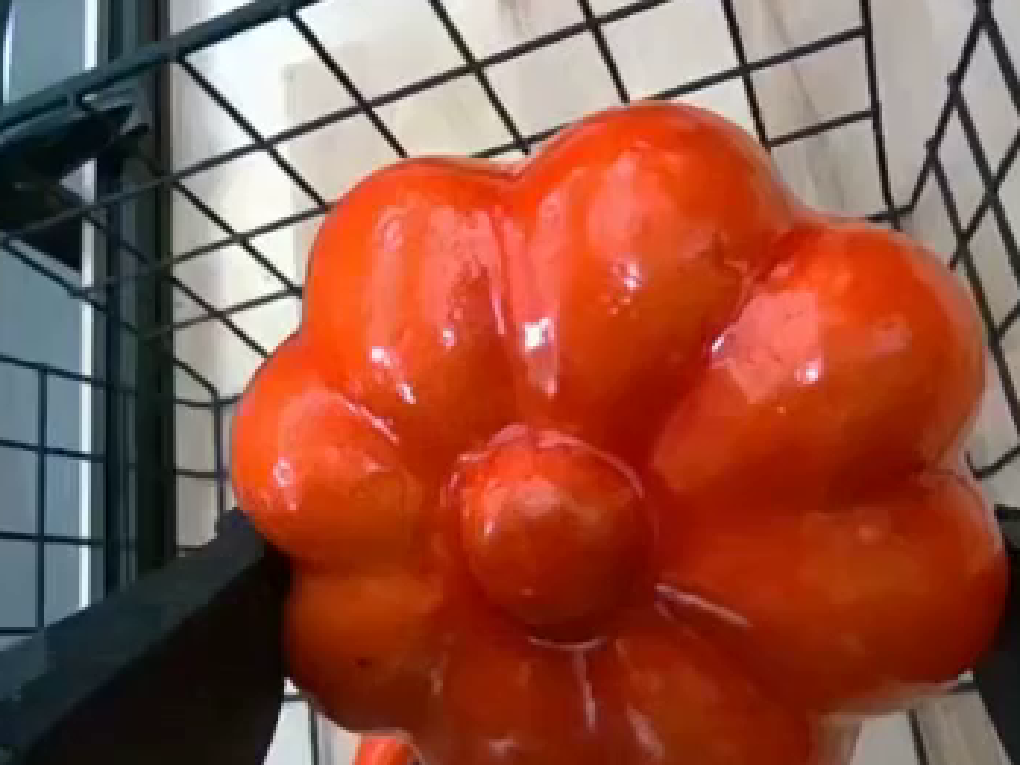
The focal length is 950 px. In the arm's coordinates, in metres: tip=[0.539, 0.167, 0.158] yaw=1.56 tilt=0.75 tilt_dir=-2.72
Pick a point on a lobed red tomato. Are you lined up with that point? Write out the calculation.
Lobed red tomato: pixel (622, 455)
Spot straight below the gripper: (632, 556)
Error right in the picture ≈ 0.007 m
Error up in the picture ≈ 0.005 m
Picture right, in the arm's axes = (cos(yaw), sin(yaw)) = (cos(1.56), sin(1.56)) = (0.011, 1.000)
Picture up, in the arm's axes = (-sin(yaw), cos(yaw)) = (-1.000, 0.011)
Move = error right × picture right + error up × picture up = 0.007 × (0.011, 1.000) + 0.005 × (-1.000, 0.011) = (-0.005, 0.007) m
New position = tip + move = (0.539, 0.167) + (-0.005, 0.007) = (0.534, 0.174) m
Distance to move = √((-0.005)² + 0.007²) = 0.009 m
Lined up (within 0.02 m)? 0.009 < 0.02, so yes
